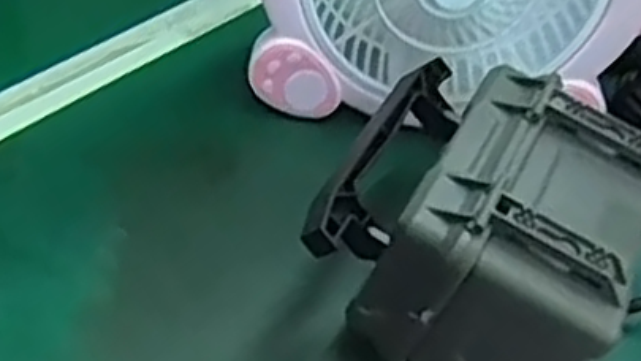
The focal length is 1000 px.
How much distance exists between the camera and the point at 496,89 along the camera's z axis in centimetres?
56.8

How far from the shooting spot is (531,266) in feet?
1.556

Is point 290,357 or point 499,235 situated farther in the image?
point 290,357

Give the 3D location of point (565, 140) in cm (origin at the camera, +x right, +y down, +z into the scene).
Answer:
(12.7, -2.0, 54.7)

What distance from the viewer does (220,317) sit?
55.8 centimetres

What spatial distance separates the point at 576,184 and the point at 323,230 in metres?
0.136

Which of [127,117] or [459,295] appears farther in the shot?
[127,117]

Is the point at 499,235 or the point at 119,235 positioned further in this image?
the point at 119,235

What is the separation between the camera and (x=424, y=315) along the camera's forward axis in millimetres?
490

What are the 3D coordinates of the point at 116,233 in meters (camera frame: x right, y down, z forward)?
(-0.121, 0.031, 0.586)

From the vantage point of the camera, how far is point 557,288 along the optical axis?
18.59 inches

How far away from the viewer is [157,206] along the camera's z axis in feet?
2.032

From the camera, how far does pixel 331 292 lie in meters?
0.571

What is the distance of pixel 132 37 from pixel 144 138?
0.108m

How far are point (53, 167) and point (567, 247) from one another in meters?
0.318

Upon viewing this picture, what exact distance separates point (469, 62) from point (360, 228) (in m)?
0.261

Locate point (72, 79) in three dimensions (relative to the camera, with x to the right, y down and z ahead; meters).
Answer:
(-0.169, -0.069, 0.677)

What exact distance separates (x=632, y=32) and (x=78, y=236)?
35.8 centimetres

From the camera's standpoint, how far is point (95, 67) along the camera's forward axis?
2.239 feet

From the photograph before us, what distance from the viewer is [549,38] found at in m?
0.705

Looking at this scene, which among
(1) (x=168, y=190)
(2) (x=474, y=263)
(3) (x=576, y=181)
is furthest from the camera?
(1) (x=168, y=190)

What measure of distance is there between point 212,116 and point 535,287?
283 mm

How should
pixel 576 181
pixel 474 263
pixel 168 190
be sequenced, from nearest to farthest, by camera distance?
pixel 474 263 → pixel 576 181 → pixel 168 190
